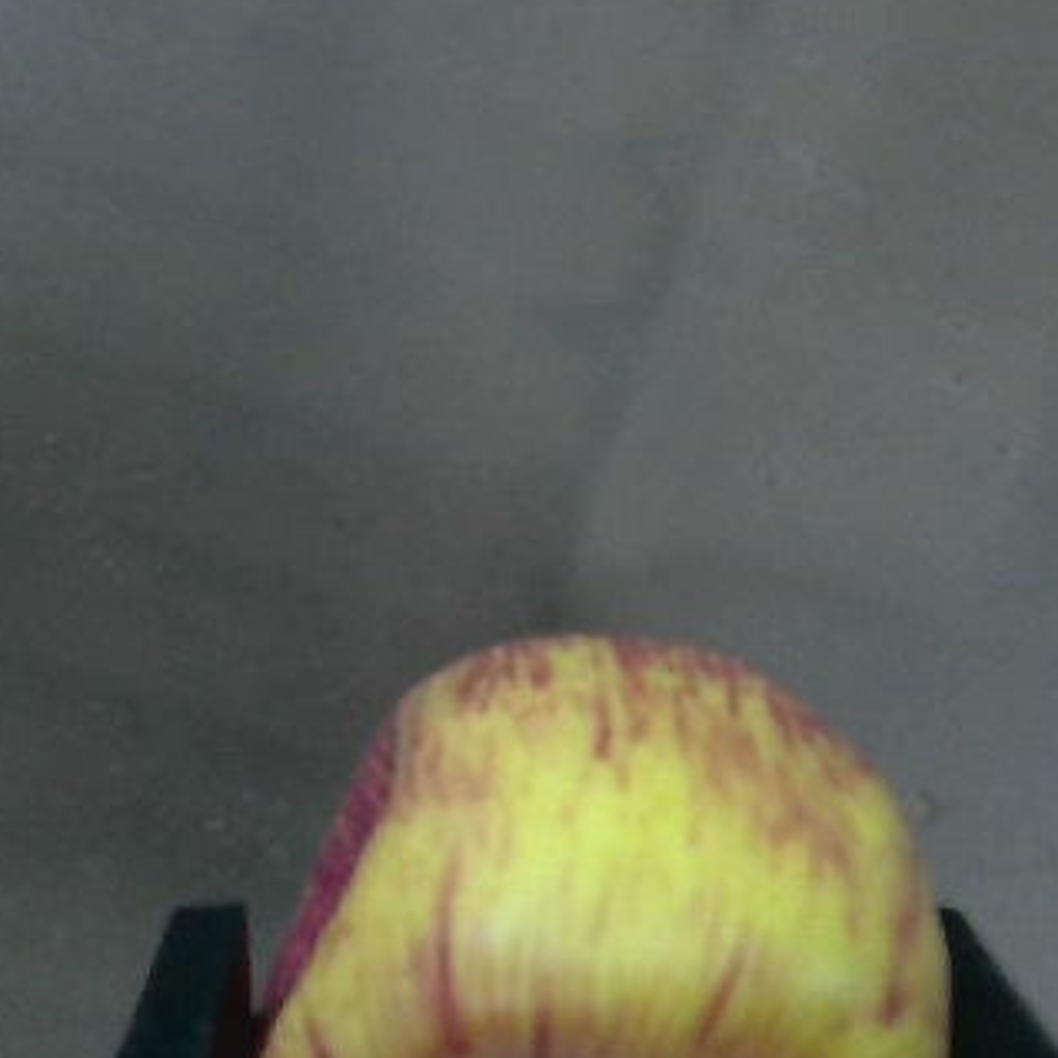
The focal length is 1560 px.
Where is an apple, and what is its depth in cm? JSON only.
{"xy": [607, 1003], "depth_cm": 11.2}
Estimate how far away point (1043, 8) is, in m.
0.163
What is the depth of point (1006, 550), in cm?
17.6
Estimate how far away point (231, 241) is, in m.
0.169
